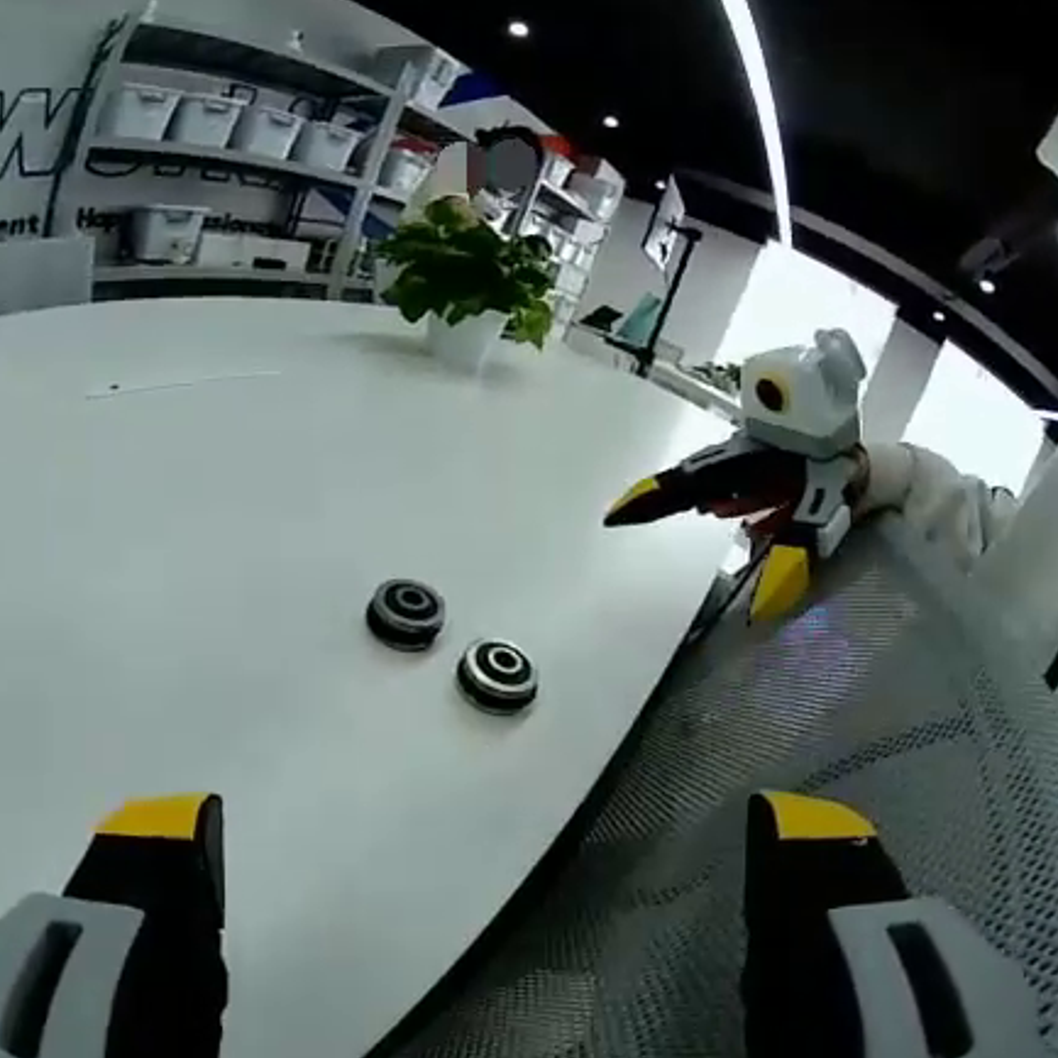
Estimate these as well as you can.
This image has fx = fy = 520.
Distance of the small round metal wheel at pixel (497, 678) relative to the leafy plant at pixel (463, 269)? 31.6 in.
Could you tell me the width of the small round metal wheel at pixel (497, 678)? 1.7 in.
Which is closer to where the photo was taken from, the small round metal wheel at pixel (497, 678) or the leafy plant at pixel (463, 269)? The small round metal wheel.
